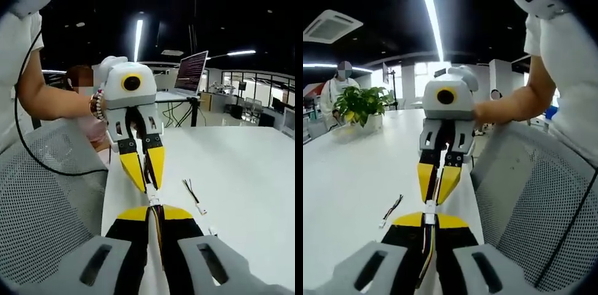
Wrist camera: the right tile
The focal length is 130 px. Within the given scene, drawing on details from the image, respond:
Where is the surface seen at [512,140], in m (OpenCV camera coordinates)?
(0.135, -0.016, 0.257)

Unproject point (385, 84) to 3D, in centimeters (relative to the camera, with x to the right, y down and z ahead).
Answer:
(-102.4, -105.9, 173.9)

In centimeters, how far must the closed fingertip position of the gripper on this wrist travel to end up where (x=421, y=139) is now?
9.6

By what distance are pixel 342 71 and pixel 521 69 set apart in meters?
5.75

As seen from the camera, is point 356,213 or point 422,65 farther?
point 422,65

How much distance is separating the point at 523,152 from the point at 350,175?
457mm

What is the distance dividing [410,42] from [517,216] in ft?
15.61

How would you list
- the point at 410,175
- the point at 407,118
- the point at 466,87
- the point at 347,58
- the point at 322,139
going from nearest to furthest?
the point at 466,87 → the point at 410,175 → the point at 322,139 → the point at 407,118 → the point at 347,58

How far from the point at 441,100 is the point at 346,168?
400mm

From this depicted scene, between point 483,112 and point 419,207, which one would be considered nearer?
point 419,207

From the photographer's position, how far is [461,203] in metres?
0.26

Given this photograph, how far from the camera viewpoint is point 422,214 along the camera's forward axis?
0.332ft

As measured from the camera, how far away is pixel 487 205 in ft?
0.82

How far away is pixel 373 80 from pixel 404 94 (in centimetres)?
162.6

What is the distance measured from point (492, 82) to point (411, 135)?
4.69 metres

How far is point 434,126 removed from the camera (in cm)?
19.7

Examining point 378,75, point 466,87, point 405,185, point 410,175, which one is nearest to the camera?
point 466,87

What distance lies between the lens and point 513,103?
0.28 m

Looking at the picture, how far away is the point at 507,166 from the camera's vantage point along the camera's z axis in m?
0.25

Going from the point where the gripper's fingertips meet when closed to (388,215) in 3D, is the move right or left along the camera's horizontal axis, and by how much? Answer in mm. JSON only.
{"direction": "left", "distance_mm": 97}

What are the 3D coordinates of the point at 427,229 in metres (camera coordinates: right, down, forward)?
(-0.020, 0.078, 0.105)

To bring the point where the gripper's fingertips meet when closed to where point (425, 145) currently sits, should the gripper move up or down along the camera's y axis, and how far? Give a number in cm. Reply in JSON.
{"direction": "up", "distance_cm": 5.8}

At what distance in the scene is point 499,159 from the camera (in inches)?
11.11

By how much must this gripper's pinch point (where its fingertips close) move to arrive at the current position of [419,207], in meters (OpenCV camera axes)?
(-0.039, 0.067, 0.116)

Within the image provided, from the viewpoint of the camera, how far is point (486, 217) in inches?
9.03

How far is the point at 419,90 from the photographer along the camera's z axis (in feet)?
16.37

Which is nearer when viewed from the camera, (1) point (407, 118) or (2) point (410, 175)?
(2) point (410, 175)
